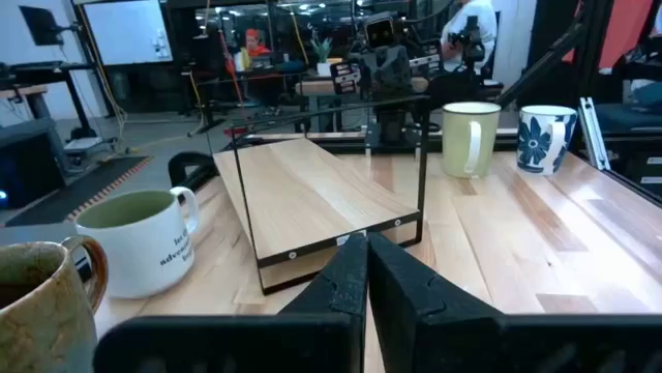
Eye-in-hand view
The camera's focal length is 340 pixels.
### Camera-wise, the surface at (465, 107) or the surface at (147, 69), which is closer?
The surface at (465, 107)

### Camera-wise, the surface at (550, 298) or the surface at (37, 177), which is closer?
The surface at (550, 298)

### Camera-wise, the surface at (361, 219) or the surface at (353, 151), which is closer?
The surface at (361, 219)

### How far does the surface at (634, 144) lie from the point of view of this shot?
656 mm

